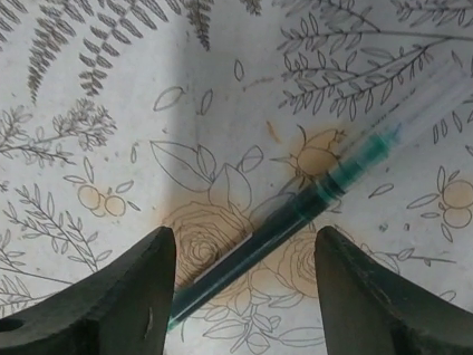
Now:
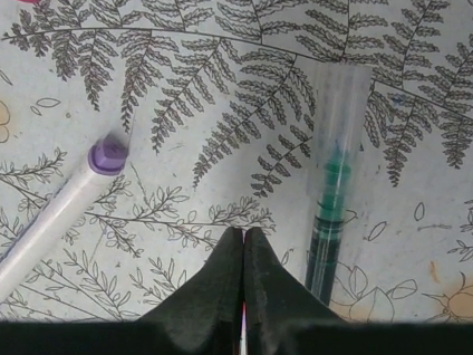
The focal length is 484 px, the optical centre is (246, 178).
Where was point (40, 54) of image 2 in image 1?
out of view
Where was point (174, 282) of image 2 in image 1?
[44, 209]
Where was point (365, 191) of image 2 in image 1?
[183, 63]
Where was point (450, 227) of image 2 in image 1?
[272, 79]
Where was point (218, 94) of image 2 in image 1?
[27, 1]
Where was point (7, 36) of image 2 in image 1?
out of view
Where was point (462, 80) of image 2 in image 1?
out of view
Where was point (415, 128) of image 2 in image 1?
out of view
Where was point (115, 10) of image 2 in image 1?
out of view
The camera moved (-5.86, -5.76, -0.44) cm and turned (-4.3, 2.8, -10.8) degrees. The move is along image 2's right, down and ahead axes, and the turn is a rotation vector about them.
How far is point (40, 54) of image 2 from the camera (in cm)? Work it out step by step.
In image 1: out of view, so can't triangulate
Estimated depth: about 16.5 cm
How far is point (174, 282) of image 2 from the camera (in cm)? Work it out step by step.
In image 1: (44, 209)
Lens distortion: small
Corrected for the turn = (44, 209) rotated by (4.3, -2.8, 10.8) degrees = (17, 132)
Disparity in x = 17 - 174 = -157 px
Pixels from centre = 17 - 246 = -229 px
Depth = (focal length * move right - pixels from centre * move ahead) / disparity = (484 * (-5.86) - (-229) * (-0.44)) / (-157) = (-2836.24 - 100.76) / (-157) = -2937 / (-157) = 18.7 cm
